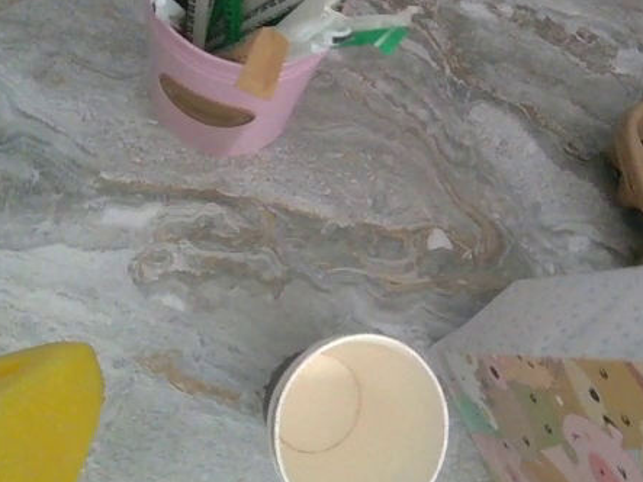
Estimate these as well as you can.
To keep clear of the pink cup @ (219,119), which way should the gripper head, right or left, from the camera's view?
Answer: right
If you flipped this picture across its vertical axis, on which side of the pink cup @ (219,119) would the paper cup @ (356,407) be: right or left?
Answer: left
